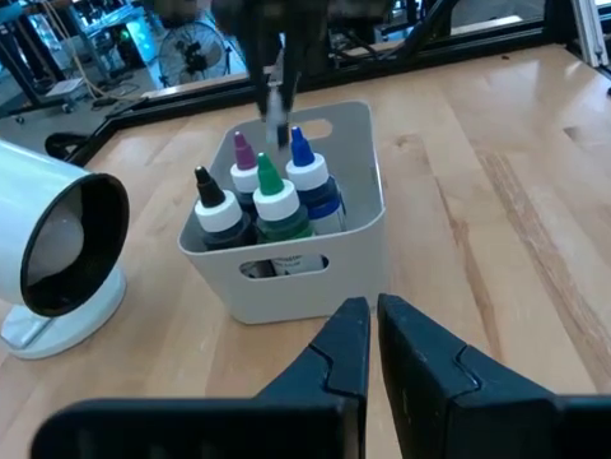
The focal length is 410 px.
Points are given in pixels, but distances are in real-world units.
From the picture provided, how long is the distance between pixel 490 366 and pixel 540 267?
0.26 m

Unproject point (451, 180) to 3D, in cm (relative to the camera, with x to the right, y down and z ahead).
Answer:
(14.0, -4.7, 38.9)

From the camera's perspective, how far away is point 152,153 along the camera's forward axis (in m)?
0.62

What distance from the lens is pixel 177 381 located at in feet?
0.94

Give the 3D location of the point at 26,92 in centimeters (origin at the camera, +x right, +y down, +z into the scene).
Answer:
(-236.3, -116.0, 363.4)

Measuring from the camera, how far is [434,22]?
604 millimetres

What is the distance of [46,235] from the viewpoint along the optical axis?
0.30 metres

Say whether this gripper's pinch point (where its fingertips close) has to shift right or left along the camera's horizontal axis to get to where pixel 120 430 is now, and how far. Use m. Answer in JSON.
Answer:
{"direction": "left", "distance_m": 0.033}

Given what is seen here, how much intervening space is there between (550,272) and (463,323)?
7.6cm

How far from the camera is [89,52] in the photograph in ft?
11.69

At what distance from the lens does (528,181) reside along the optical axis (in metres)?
0.36

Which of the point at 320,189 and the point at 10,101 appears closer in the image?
the point at 320,189

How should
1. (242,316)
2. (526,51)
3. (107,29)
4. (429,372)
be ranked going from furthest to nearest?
(107,29)
(526,51)
(242,316)
(429,372)

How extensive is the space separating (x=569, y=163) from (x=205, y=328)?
0.35 metres

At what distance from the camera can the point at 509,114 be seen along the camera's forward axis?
45.9cm

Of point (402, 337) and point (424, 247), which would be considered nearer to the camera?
point (402, 337)

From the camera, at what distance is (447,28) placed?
2.129ft

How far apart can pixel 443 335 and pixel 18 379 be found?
1.196 feet

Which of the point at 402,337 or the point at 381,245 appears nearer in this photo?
the point at 402,337

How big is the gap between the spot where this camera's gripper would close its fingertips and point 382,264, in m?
0.16

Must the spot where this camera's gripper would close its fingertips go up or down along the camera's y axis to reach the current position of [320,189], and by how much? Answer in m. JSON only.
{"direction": "up", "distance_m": 0.047}

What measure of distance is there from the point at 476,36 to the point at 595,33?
0.569 feet

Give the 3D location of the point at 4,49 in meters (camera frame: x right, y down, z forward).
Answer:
(-2.417, -1.451, 3.467)

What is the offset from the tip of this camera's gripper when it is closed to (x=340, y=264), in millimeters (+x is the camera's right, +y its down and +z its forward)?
(6, 2, 153)

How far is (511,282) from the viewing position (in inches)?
10.98

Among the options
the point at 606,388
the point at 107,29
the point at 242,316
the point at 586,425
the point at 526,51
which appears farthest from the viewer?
the point at 107,29

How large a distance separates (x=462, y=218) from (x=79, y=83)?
159.43 inches
